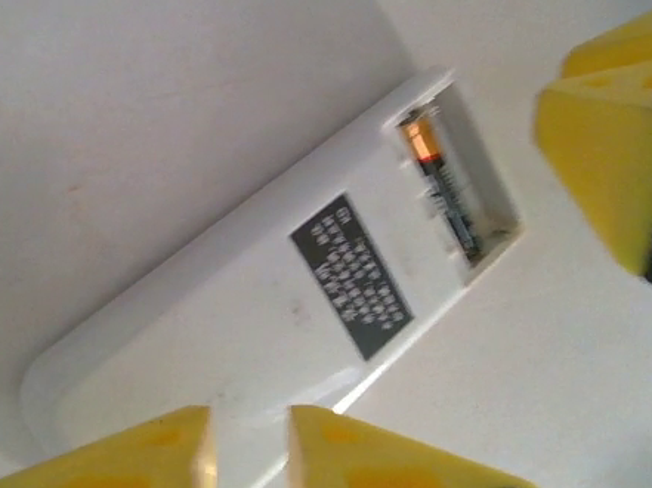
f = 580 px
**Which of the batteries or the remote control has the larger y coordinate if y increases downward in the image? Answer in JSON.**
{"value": "the remote control"}

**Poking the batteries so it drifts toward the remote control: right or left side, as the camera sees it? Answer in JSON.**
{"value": "right"}

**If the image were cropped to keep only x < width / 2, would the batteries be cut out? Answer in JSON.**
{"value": "yes"}

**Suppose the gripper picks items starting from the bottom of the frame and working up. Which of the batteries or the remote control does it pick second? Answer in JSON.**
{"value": "the batteries"}

